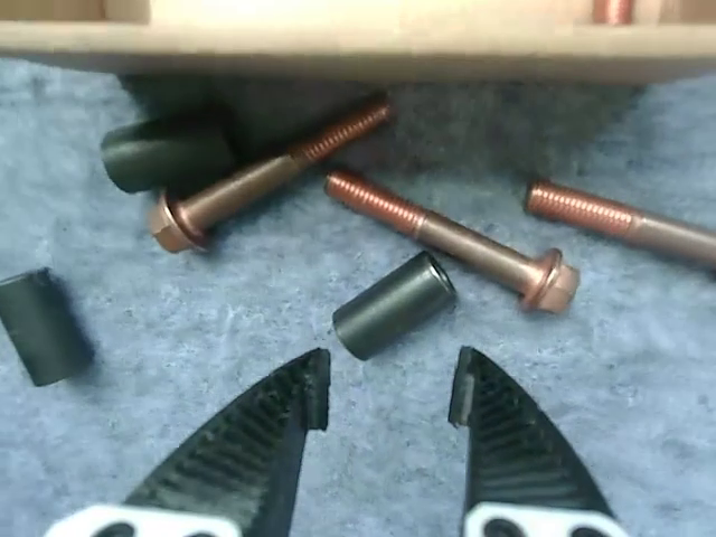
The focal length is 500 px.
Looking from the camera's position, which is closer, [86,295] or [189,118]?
[189,118]

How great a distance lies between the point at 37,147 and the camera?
6.07 inches

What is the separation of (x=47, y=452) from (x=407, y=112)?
0.175m

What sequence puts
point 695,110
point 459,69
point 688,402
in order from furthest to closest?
point 688,402 > point 695,110 > point 459,69

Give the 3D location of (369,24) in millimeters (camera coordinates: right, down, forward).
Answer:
(0, -65, 133)

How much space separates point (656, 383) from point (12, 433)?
222mm

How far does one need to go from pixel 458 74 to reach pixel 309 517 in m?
0.155

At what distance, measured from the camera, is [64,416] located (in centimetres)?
18.0

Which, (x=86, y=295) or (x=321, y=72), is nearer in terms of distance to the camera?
(x=321, y=72)

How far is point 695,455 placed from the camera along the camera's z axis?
16.2 centimetres

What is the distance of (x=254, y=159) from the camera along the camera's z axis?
145mm

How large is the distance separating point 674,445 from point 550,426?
89 millimetres

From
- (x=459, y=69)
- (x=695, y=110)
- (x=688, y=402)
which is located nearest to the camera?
(x=459, y=69)

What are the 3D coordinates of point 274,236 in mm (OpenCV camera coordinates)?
(-30, -10, 156)

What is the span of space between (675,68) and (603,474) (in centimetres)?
12.7

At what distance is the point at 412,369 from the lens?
0.535 ft

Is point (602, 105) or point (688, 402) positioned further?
point (688, 402)

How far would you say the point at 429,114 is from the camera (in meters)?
0.142

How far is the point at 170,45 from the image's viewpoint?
92 millimetres

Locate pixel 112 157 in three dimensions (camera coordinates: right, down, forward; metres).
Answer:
(-0.070, -0.030, 0.137)

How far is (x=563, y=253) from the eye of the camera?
148mm

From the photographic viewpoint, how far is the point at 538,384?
0.160 meters
